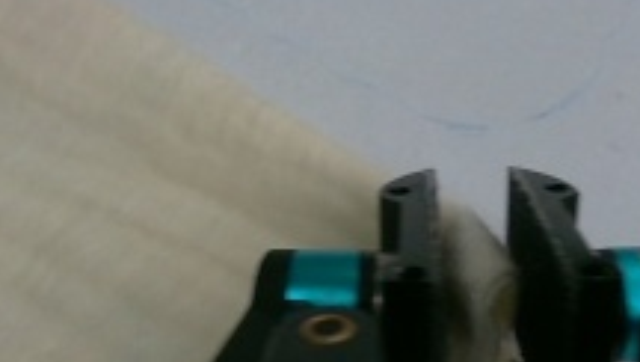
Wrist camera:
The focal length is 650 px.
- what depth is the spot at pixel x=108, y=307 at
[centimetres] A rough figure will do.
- 10 cm
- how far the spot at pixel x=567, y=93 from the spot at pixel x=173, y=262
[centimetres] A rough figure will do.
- 10 cm
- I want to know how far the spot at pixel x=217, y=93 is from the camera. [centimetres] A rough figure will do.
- 13 cm
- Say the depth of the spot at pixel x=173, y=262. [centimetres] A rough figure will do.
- 10 cm
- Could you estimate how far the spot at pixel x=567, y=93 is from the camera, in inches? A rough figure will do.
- 6 in
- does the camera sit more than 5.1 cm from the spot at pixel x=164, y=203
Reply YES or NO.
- YES
